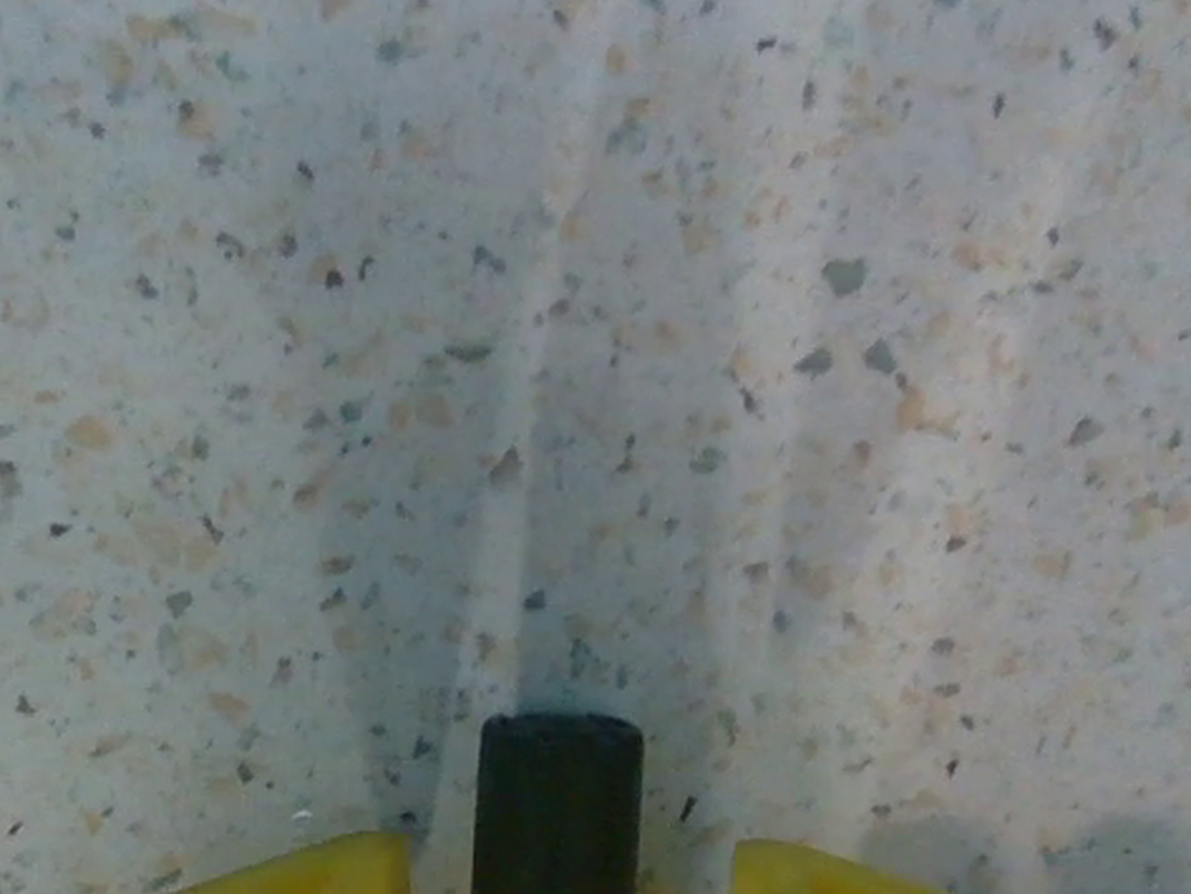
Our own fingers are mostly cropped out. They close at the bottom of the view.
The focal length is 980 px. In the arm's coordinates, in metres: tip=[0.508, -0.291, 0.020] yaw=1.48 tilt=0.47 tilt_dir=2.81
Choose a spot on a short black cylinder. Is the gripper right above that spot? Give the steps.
Short black cylinder: at (562, 776)
Going straight down, the gripper lands at: (567, 890)
Error right in the picture ≈ -0.001 m
Error up in the picture ≈ 0.013 m
Picture right, in the arm's axes = (cos(yaw), sin(yaw)) = (cos(1.48), sin(1.48)) = (0.091, 0.996)
Picture up, in the arm's axes = (-sin(yaw), cos(yaw)) = (-0.996, 0.091)
Move = error right × picture right + error up × picture up = -0.001 × (0.091, 0.996) + 0.013 × (-0.996, 0.091) = (-0.013, 0.000) m
Target = tip + move = (0.508, -0.291) + (-0.013, 0.000) = (0.495, -0.291) m
Distance to move = √((-0.013)² + 0.000²) = 0.013 m
Lined up (within 0.02 m)? 0.013 < 0.02, so yes
